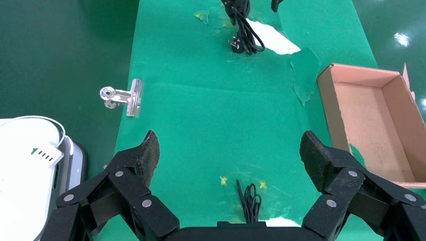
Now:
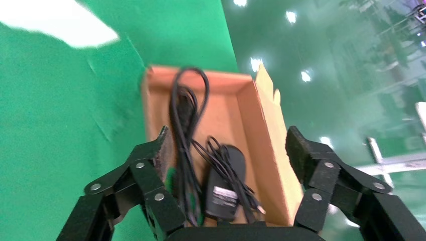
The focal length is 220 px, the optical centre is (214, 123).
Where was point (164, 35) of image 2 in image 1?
[325, 47]
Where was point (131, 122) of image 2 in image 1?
[314, 98]
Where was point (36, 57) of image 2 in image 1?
[264, 59]
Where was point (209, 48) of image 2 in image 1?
[357, 56]
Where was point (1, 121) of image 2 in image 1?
[255, 89]
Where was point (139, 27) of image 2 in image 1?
[310, 43]
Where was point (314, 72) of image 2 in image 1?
out of view
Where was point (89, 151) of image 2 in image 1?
[294, 110]
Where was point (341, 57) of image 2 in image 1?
out of view
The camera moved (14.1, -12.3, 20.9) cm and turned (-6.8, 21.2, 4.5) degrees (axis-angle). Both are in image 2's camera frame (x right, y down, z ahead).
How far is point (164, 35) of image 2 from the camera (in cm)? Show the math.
In image 1: (325, 47)
Lens distortion: small
Corrected for the turn = (325, 47) rotated by (6.8, -21.2, -4.5) degrees = (232, 21)
Disparity in x = 232 - 164 = 68 px
Pixels from centre = 232 - 214 = 18 px
Depth = (focal length * move right - pixels from centre * move ahead) / disparity = (220 * 14.1 - 18 * 20.9) / 68 = (3102 - 376.2) / 68 = 2725.8 / 68 = 40.1 cm
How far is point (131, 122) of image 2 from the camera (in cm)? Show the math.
In image 1: (314, 98)
Lens distortion: small
Corrected for the turn = (314, 98) rotated by (6.8, -21.2, -4.5) degrees = (225, 70)
Disparity in x = 225 - 131 = 94 px
Pixels from centre = 225 - 214 = 11 px
Depth = (focal length * move right - pixels from centre * move ahead) / disparity = (220 * 14.1 - 11 * 20.9) / 94 = (3102 - 229.9) / 94 = 2872.1 / 94 = 30.6 cm
